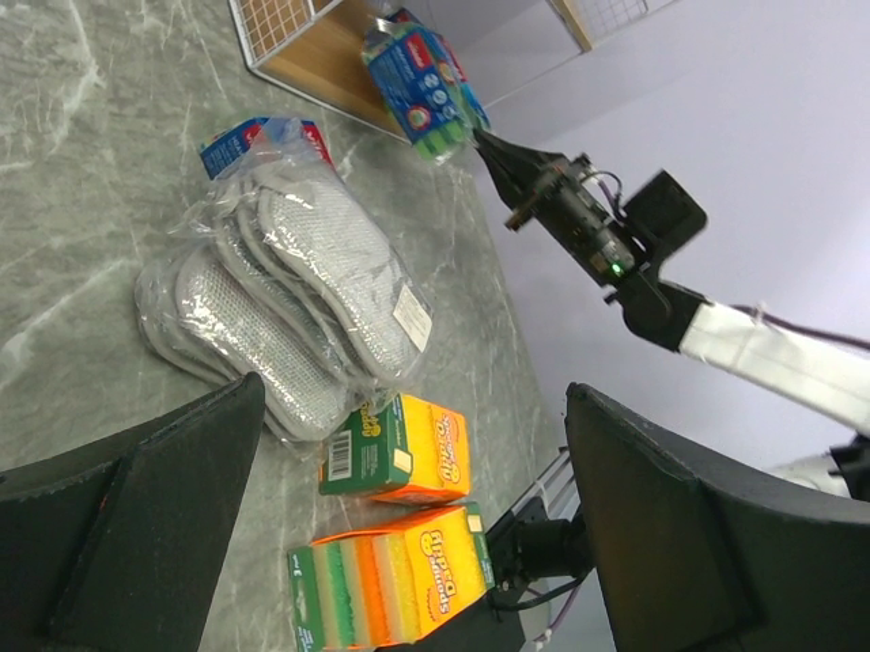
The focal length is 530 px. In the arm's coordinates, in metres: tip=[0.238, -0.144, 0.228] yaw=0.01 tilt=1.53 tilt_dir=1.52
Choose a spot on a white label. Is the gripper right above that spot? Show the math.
White label: pixel (409, 313)
Spot straight below the gripper: (43, 512)
Offset right in the image ≈ 0.121 m
Offset up in the image ≈ 0.145 m
Image right, in the arm's axes = (cos(yaw), sin(yaw)) = (cos(0.01), sin(0.01)) = (1.000, 0.010)
Image up, in the arm's axes = (-sin(yaw), cos(yaw)) = (-0.010, 1.000)
Move = offset right × image right + offset up × image up = 0.121 × (1.000, 0.010) + 0.145 × (-0.010, 1.000) = (0.120, 0.146) m
Target = tip + move = (0.238, -0.144) + (0.120, 0.146) = (0.358, 0.002) m
Length of the move = √(0.120² + 0.146²) = 0.189 m
Lined up (within 0.02 m)? 0.189 ≥ 0.02, so no
